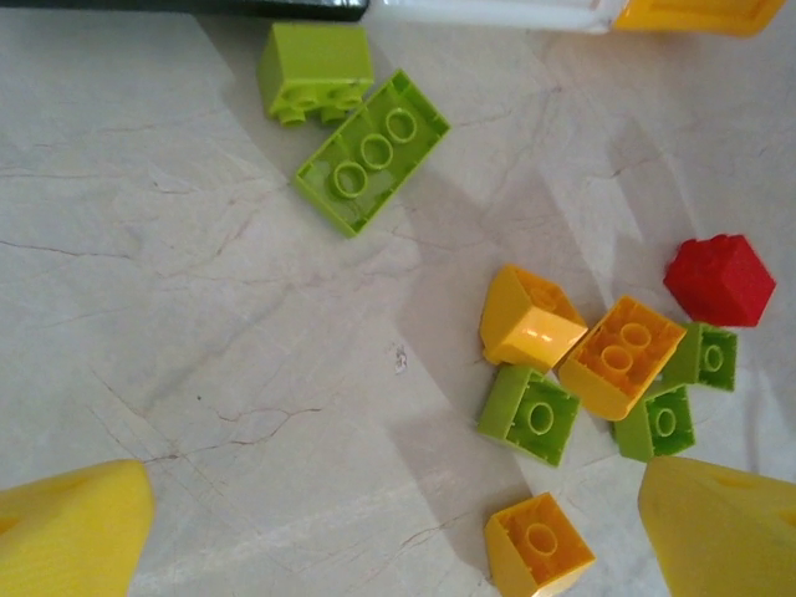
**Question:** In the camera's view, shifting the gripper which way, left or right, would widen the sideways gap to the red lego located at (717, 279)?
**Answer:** Left

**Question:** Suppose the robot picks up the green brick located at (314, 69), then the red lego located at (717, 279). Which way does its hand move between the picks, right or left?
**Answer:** Right

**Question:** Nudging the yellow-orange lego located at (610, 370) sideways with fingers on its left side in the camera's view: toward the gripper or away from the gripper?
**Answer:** Away from the gripper

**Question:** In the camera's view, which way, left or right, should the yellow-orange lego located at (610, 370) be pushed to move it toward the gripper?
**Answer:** Left

